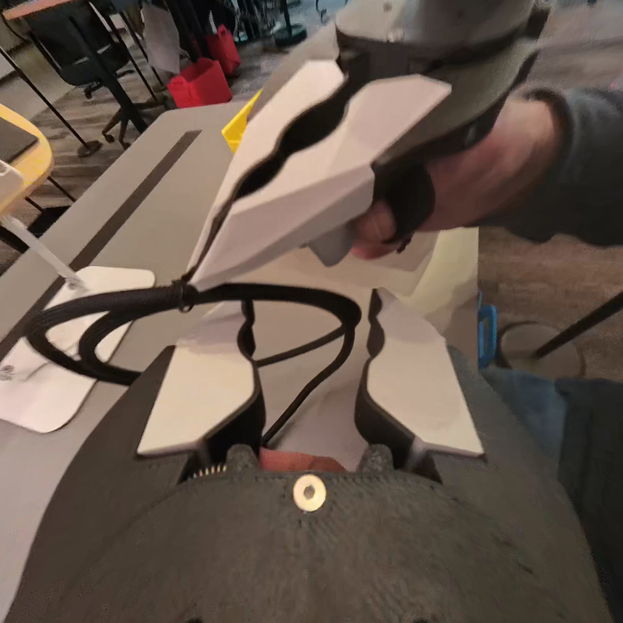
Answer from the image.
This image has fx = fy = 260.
How far from the camera would you say the spot at (320, 31) is?

11.6 cm

Range to the spot at (169, 355)?

8.5 cm

Order the spot at (251, 178) and the spot at (483, 193) by distance to the camera: which is closest?

the spot at (251, 178)

How much distance lies between the spot at (155, 111) and the spot at (483, 193), point to point?

357.8 cm

